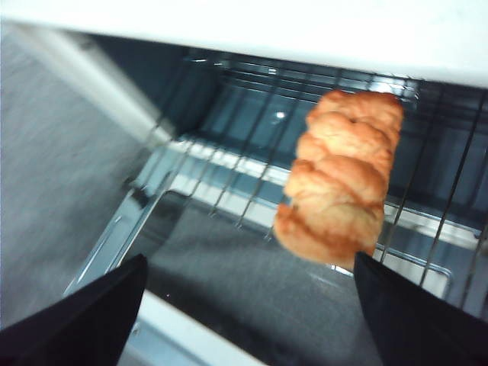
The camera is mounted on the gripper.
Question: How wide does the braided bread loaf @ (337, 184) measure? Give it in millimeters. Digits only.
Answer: 52

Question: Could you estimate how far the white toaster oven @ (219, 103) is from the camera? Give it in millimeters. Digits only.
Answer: 368

